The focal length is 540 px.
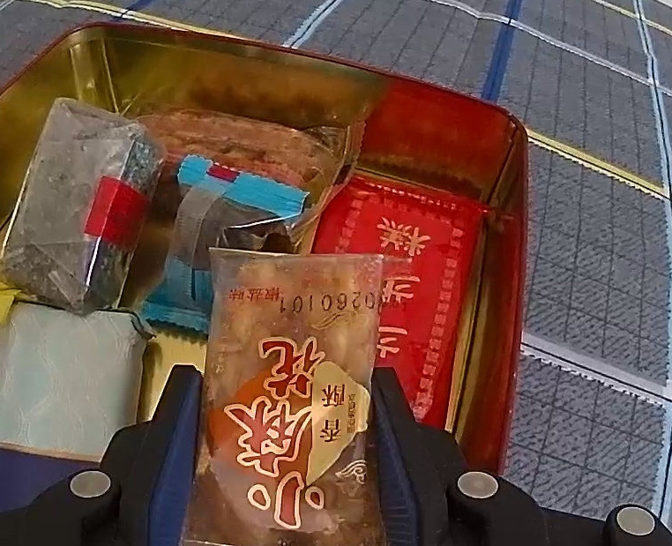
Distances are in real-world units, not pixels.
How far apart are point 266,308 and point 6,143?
12.2cm

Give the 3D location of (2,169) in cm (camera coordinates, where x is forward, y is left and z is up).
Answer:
(16.9, 12.1, 3.7)

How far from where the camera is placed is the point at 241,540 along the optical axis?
10.1 centimetres

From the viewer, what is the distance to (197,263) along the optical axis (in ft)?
0.509

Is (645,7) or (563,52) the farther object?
(645,7)

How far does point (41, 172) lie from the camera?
0.148 meters

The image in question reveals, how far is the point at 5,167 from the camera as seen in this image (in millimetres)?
170

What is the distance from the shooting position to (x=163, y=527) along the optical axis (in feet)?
0.249

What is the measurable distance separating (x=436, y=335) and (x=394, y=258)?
0.031 meters

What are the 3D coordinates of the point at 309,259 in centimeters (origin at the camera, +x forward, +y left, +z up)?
(13.5, 0.6, 0.3)

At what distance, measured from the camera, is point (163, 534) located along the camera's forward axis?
0.076 m

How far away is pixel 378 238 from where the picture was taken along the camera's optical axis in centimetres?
18.0

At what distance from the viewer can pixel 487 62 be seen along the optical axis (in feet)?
0.902

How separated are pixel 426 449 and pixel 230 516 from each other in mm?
43

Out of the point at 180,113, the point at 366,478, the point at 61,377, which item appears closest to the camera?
the point at 366,478

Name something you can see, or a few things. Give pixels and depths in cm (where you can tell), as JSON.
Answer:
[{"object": "open tin", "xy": [508, 207]}, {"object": "pale blue packet", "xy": [49, 385], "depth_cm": 13.6}, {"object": "clear snack packet", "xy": [291, 436]}, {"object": "red packet", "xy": [400, 277], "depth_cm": 17.3}, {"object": "red band", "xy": [116, 211]}]

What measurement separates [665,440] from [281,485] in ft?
0.465

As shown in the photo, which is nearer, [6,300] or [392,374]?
[392,374]
